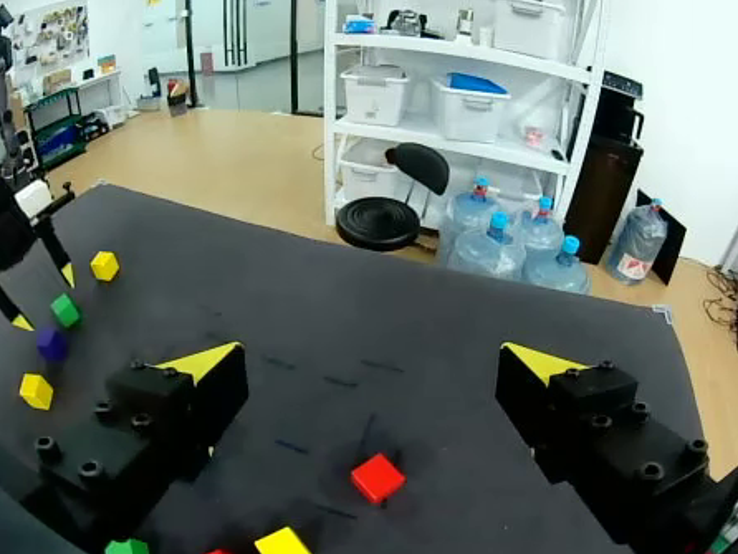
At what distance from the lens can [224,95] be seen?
11.092ft

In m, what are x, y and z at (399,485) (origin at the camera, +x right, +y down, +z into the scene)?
(0.022, 0.166, 0.240)

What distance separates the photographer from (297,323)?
0.398 metres

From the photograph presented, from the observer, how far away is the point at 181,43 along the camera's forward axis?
9.939ft

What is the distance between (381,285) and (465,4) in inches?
65.70

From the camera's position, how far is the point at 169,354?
344mm

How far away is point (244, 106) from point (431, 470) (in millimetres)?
4047

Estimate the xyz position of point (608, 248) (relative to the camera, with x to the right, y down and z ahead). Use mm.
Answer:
(1352, -113, 1649)

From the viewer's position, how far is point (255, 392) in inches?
12.82

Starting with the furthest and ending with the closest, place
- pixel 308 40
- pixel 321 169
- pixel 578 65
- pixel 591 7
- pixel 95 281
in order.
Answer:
pixel 308 40
pixel 321 169
pixel 578 65
pixel 591 7
pixel 95 281

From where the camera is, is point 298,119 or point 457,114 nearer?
point 457,114

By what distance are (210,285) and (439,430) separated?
1.079 feet

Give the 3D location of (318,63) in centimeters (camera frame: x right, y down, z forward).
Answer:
(-51.8, -205.5, 292.1)

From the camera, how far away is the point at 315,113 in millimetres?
3275

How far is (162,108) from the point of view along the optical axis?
11.497 feet

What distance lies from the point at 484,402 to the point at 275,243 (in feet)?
1.170

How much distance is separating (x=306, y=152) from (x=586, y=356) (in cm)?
256.7

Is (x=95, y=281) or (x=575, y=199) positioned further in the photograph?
(x=575, y=199)

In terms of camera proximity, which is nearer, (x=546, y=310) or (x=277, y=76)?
(x=546, y=310)

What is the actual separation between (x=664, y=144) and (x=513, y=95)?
3.038 ft

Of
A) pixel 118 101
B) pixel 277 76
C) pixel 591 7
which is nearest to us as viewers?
pixel 591 7

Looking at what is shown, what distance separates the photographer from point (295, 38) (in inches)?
109.07

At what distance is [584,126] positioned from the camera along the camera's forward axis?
1.104m
